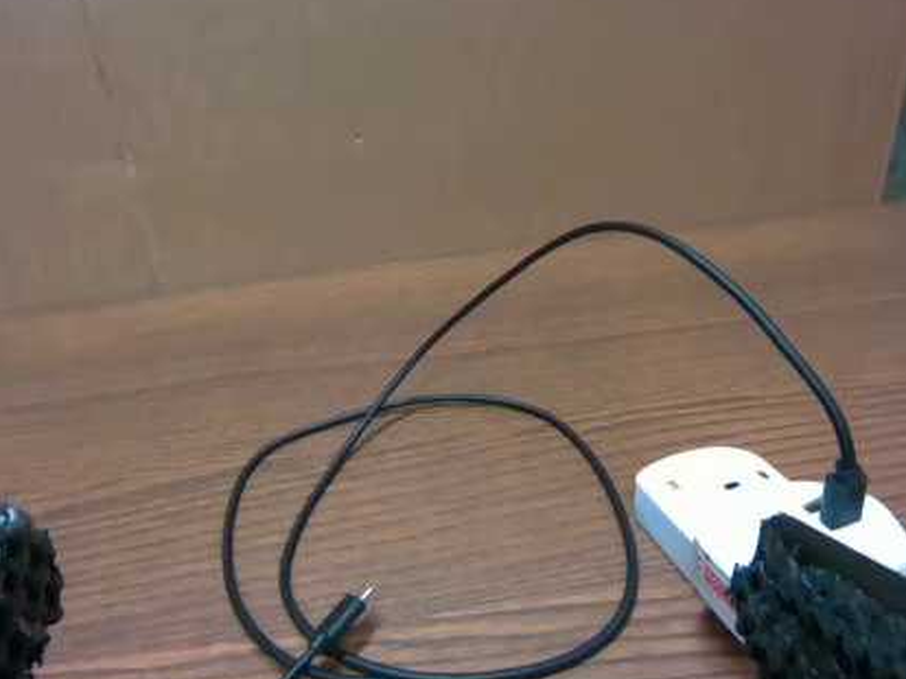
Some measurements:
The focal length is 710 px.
Taken left-right from the claw, the black plug at (845, 480) is located 0.145 metres right.
The black plug at (845, 480) appears at a camera distance of 0.236 metres.
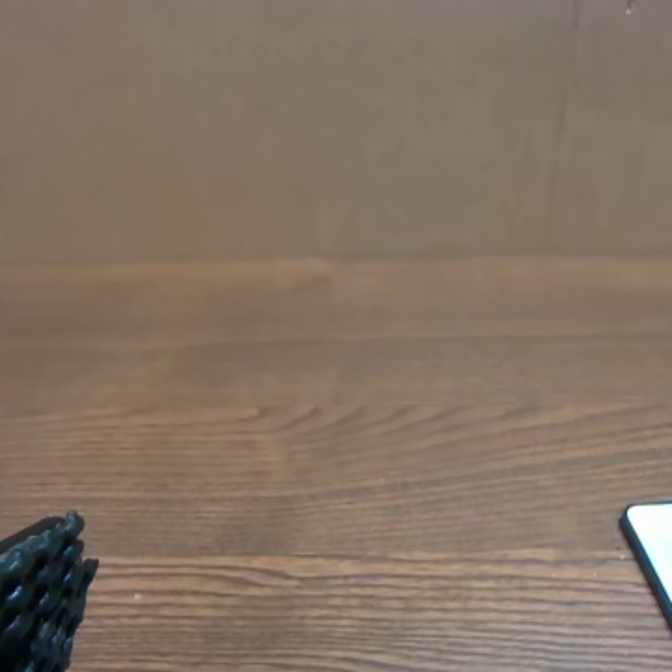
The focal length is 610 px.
Taken left-right from the claw, the phone is located 0.147 metres right.
The phone appears at a camera distance of 0.305 metres.
